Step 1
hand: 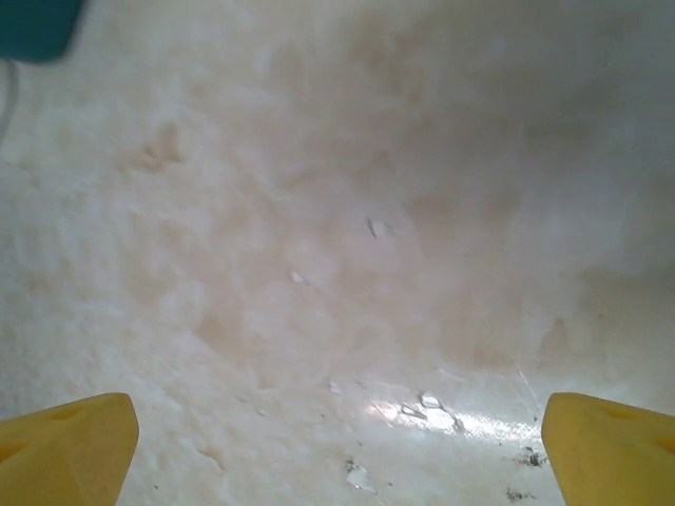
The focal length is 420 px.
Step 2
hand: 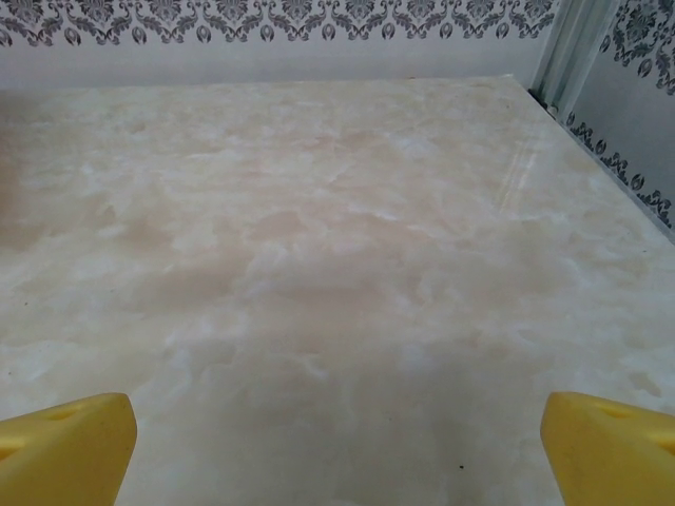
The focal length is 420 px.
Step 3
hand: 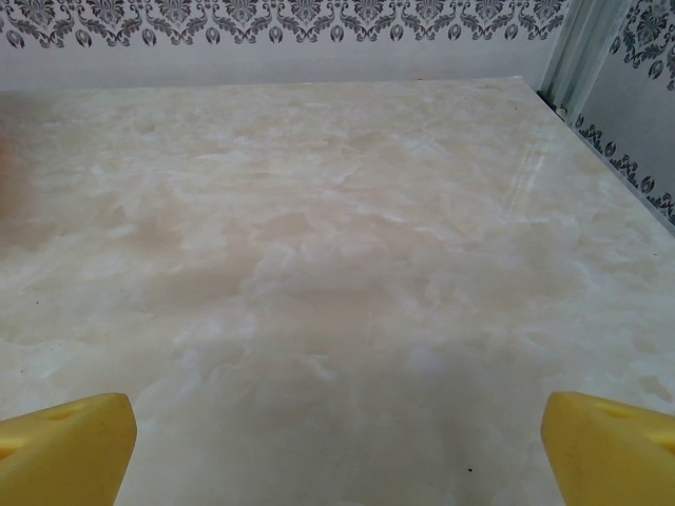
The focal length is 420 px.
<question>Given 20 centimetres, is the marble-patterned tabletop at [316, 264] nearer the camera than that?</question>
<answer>No.</answer>
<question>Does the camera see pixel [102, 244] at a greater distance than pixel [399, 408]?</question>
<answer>Yes.</answer>
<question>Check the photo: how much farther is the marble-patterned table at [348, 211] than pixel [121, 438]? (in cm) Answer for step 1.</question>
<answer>Approximately 9.3 centimetres.</answer>
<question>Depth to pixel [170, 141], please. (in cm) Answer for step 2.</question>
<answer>Approximately 33.6 centimetres.</answer>
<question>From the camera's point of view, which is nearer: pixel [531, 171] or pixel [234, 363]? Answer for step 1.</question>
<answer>Pixel [531, 171].</answer>
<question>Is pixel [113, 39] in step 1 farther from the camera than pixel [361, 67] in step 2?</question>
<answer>No.</answer>
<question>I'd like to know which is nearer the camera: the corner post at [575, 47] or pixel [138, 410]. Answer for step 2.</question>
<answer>Pixel [138, 410].</answer>
